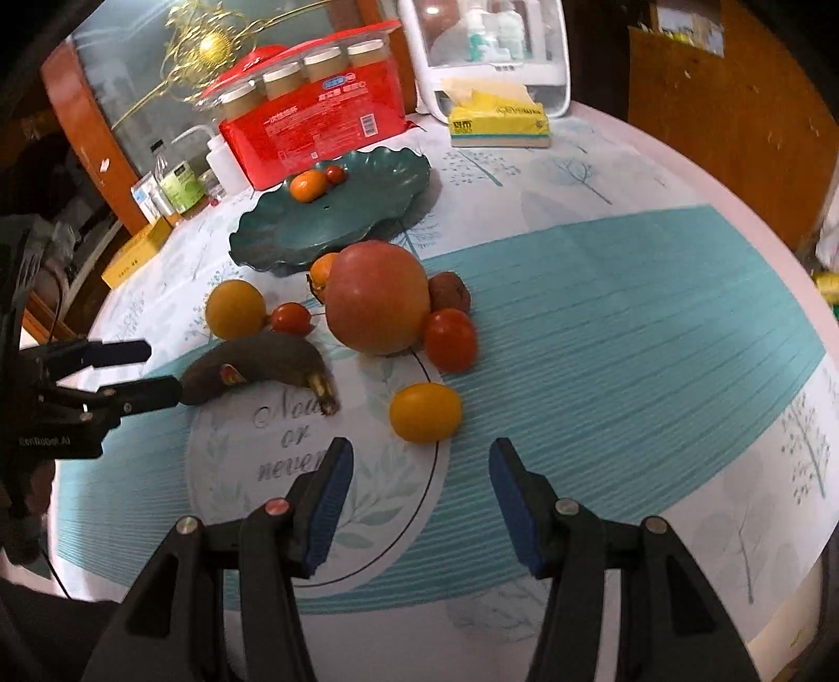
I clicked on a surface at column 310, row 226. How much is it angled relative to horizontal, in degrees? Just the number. 0
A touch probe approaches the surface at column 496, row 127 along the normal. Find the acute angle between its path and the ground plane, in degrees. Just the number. 6
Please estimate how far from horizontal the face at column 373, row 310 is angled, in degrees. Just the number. 47
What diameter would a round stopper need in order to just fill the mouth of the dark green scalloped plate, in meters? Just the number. 0.22
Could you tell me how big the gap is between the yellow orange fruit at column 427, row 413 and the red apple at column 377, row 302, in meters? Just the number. 0.03
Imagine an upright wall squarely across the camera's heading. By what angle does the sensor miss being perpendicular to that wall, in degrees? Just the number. 36
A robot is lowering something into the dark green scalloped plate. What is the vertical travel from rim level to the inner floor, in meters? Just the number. 0.02
